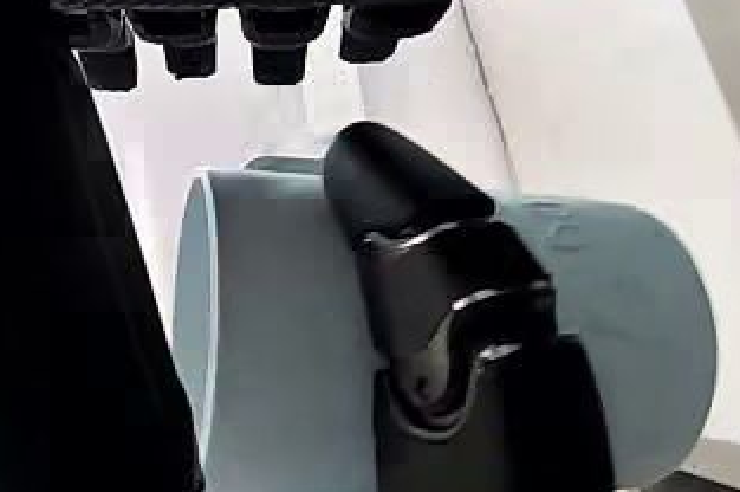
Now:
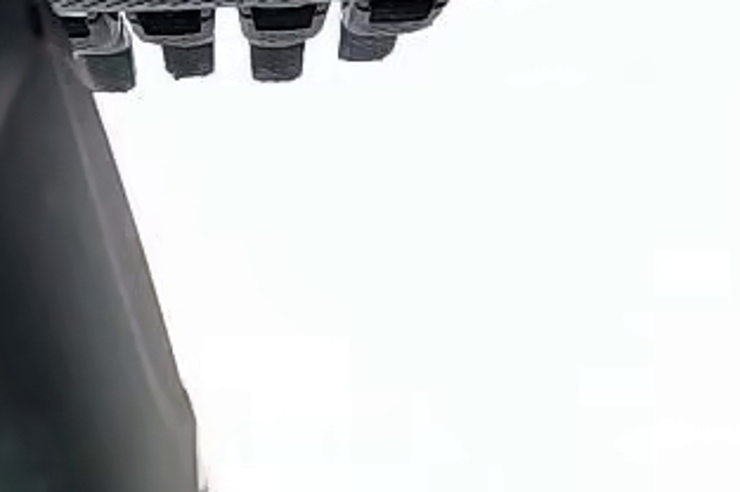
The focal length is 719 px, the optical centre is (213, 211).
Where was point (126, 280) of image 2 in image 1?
on the gripper
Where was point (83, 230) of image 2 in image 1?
on the gripper
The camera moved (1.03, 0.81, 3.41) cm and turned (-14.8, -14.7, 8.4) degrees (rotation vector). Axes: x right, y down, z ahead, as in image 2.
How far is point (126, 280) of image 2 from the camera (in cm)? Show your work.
Same point in image 1: it moves with the camera, so can't triangulate
Depth ≈ 7.3 cm
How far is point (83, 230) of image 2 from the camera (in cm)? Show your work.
Same point in image 1: it moves with the camera, so can't triangulate
Depth ≈ 6.3 cm
